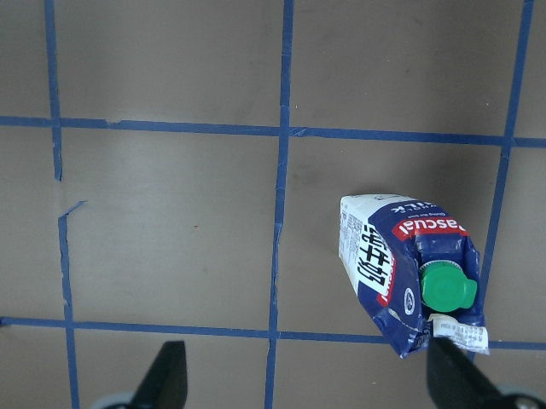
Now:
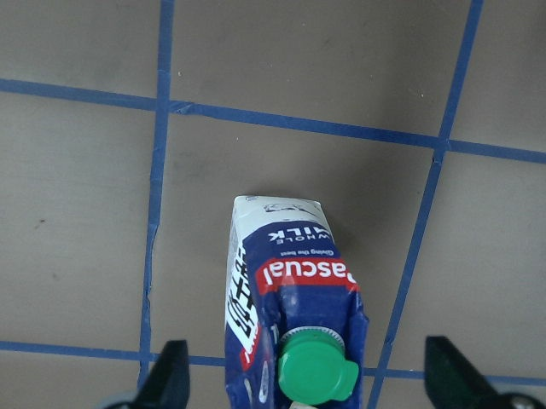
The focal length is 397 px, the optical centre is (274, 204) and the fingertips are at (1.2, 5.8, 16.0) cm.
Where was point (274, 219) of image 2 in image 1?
[389, 202]
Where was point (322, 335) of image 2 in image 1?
[448, 264]
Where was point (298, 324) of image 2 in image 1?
[429, 259]
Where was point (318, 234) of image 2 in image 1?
[430, 205]
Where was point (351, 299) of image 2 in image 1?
[464, 241]
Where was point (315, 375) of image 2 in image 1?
[447, 289]
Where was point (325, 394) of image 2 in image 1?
[455, 303]
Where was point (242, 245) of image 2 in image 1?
[368, 222]
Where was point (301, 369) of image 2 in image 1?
[437, 286]
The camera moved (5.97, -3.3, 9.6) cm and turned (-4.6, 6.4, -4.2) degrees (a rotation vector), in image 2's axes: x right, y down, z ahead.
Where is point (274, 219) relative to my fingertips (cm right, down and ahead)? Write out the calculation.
Match in image 1: (389, 202)
Lens distortion: small
Corrected for the turn = (389, 202) rotated by (4.6, -6.4, 4.2) degrees = (344, 177)
Parallax in x = 344 - 274 = 70 px
Pixels from centre = 344 - 274 = 70 px
Depth = (focal length × move right - pixels from centre × move ahead) / parallax = (397 × 5.97 - 70 × 9.6) / 70 = (2370.09 - 672) / 70 = 1698.09 / 70 = 24.3 cm
Right of the camera = (x - centre x) × depth / focal length = (274 - 274) × 24.3 / 397 = 0.0 cm
Down from the camera = (y - centre y) × depth / focal length = (219 - 204) × 24.3 / 397 = 0.9 cm
Offset = (right, down, depth) - fingertips = (0.0, 0.9, 24.3) - (1.2, 5.8, 16.0) = (-1.2, -4.9, 8.3) cm
Between the fingers? no
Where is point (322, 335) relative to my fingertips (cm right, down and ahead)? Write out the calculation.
Match in image 1: (448, 264)
Lens distortion: small
Corrected for the turn = (448, 264) rotated by (4.6, -6.4, 4.2) degrees = (393, 240)
Parallax in y = 240 - 335 = -95 px
Pixels from centre = 240 - 204 = 36 px
Depth = (focal length × move down - pixels from centre × move ahead) / parallax = (397 × (-3.3) - 36 × 9.6) / (-95) = (-1310.1 - 345.6) / (-95) = -1655.7 / (-95) = 17.4 cm
Right of the camera = (x - centre x) × depth / focal length = (322 - 274) × 17.4 / 397 = 2.1 cm
Down from the camera = (y - centre y) × depth / focal length = (335 - 204) × 17.4 / 397 = 5.7 cm
Offset = (right, down, depth) - fingertips = (2.1, 5.7, 17.4) - (1.2, 5.8, 16.0) = (0.9, -0.1, 1.4) cm
Between the fingers? maybe
